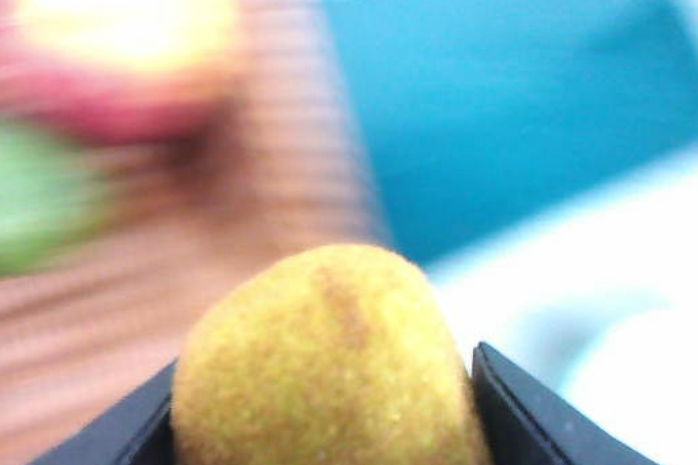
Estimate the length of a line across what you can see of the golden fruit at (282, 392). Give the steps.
Physical size ≈ 4.8 cm
Edges: (172, 392), (472, 392)
Size in the image = 472 − 172 = 300 px
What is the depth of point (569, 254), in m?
0.31
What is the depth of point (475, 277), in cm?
29.5
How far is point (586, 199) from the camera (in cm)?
31.2
